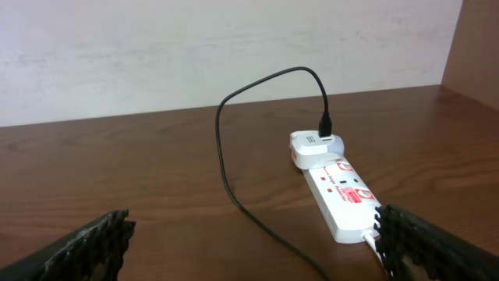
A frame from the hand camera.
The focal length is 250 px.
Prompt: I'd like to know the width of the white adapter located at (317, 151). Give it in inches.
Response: Approximately 2.0 in

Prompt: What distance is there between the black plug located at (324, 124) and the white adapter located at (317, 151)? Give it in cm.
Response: Approximately 4.0 cm

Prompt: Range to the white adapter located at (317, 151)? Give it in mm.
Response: Approximately 337 mm

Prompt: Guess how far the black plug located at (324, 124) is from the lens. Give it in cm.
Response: Approximately 34.6 cm

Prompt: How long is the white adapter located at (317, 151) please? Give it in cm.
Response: Approximately 7.2 cm

